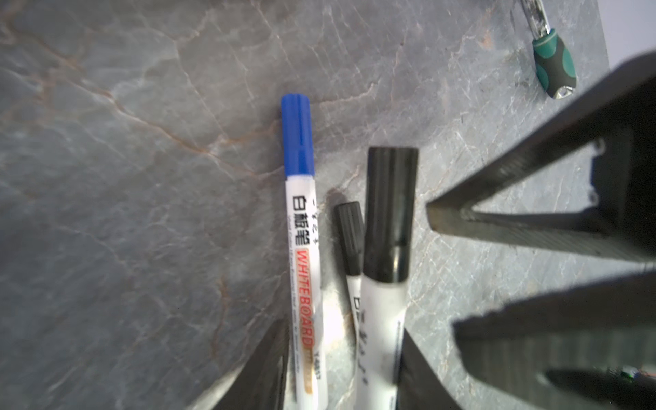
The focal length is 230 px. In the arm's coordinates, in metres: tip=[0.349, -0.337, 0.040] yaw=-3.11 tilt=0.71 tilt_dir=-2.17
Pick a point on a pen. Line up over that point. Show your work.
Pen: at (306, 320)
Going straight down, the gripper lands at: (330, 335)
Error right in the picture ≈ -0.006 m
Error up in the picture ≈ 0.003 m
Picture right, in the arm's axes = (cos(yaw), sin(yaw)) = (cos(-3.11), sin(-3.11)) = (-1.000, -0.032)
Picture up, in the arm's axes = (-sin(yaw), cos(yaw)) = (0.032, -1.000)
Move = error right × picture right + error up × picture up = -0.006 × (-1.000, -0.032) + 0.003 × (0.032, -1.000) = (0.006, -0.003) m
Target = tip + move = (0.349, -0.337) + (0.006, -0.003) = (0.355, -0.340) m
Distance to move = √(0.006² + (-0.003)²) = 0.007 m
Lined up before the move (within 0.02 m)? 0.007 < 0.02, so yes
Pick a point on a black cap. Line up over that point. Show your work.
Black cap: at (347, 211)
Going straight down, the gripper lands at: (330, 335)
Error right in the picture ≈ 0.015 m
Error up in the picture ≈ 0.048 m
Picture right, in the arm's axes = (cos(yaw), sin(yaw)) = (cos(-3.11), sin(-3.11)) = (-1.000, -0.032)
Picture up, in the arm's axes = (-sin(yaw), cos(yaw)) = (0.032, -1.000)
Move = error right × picture right + error up × picture up = 0.015 × (-1.000, -0.032) + 0.048 × (0.032, -1.000) = (-0.013, -0.048) m
Target = tip + move = (0.349, -0.337) + (-0.013, -0.048) = (0.336, -0.385) m
Distance to move = √((-0.013)² + (-0.048)²) = 0.050 m
Lined up before the move (within 0.02 m)? 0.050 ≥ 0.02, so no
